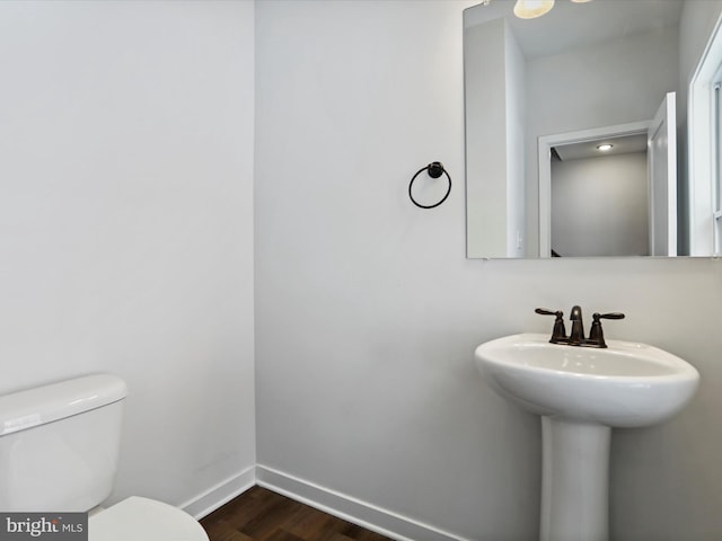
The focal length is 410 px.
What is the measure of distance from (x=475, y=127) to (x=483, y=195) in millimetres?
245

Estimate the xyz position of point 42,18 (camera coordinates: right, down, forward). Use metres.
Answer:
(-1.00, -0.79, 1.29)

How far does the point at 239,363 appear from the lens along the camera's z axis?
6.49 ft

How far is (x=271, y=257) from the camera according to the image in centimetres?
198

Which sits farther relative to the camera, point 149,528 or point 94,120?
point 94,120

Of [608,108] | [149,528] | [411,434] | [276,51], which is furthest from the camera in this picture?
[276,51]

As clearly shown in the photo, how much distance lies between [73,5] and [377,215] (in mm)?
1252

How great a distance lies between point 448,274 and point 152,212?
1.16 m

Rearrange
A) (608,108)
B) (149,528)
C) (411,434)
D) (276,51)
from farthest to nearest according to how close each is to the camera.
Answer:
(276,51) > (411,434) > (608,108) > (149,528)

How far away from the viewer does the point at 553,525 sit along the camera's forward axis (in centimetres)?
116

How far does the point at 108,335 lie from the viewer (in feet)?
4.79

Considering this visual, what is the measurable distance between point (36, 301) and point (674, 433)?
6.44 ft

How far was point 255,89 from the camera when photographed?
2033 mm

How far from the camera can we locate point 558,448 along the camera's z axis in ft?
3.74

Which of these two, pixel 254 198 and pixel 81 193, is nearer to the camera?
pixel 81 193

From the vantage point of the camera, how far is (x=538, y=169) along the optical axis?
55.2 inches

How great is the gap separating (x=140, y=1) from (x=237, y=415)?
177cm

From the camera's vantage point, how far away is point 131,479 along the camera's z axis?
5.01 feet

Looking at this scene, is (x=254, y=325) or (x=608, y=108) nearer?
(x=608, y=108)

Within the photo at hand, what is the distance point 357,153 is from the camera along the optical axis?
1.73m

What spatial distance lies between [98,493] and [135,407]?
1.16 feet

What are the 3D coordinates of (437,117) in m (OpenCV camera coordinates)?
(0.29, -0.57, 1.55)

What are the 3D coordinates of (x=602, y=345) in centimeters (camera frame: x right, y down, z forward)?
(70, 22, 119)
